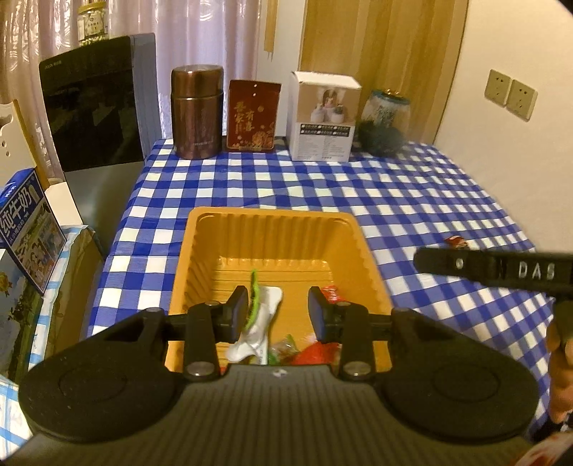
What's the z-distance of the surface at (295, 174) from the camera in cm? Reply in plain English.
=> The surface at (295, 174) appears at a camera distance of 54.2 cm.
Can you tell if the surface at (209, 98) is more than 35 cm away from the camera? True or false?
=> true
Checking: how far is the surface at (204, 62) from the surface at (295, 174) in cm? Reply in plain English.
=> A string stretched from the surface at (204, 62) to the surface at (295, 174) would measure 109.9 cm.
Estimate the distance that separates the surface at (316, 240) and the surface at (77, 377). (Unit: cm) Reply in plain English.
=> The straight-line distance between the surface at (316, 240) and the surface at (77, 377) is 33.0 cm.
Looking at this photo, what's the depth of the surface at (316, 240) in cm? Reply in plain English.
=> The camera is separated from the surface at (316, 240) by 35.8 cm.
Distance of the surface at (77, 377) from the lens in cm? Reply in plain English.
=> In camera coordinates, the surface at (77, 377) has a depth of 4.5 cm.
